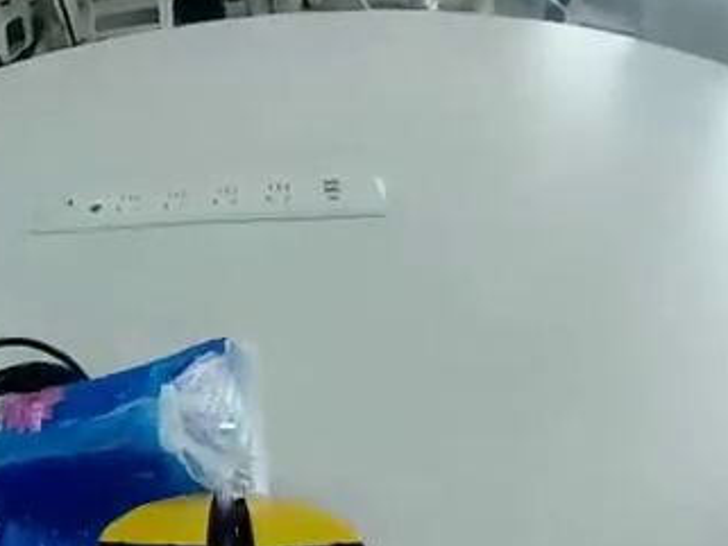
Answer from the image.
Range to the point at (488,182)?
About 0.42 m.
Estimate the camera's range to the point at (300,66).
About 0.62 m.
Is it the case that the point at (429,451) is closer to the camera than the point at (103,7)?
Yes.
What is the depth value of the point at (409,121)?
About 0.50 m.
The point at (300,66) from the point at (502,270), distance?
About 0.44 m.
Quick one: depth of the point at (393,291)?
About 0.33 m.
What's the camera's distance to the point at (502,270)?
About 0.34 m.
